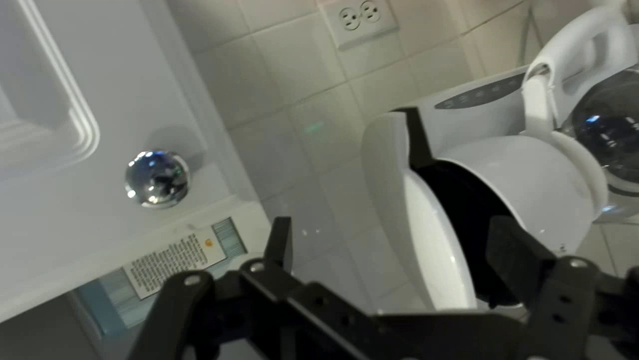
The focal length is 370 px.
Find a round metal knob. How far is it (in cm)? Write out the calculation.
Pixel: (157, 179)
Edges: (157, 150), (157, 208)
Span in the image = 208 − 150 = 58 px
Real span ≈ 2.9 cm
Distance from the camera = focal length × real span / span in the image = 370 × 2.9 / 58 = 18.5 cm
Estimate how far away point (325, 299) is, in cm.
9.2
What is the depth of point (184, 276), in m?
0.107
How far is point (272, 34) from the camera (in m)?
0.533
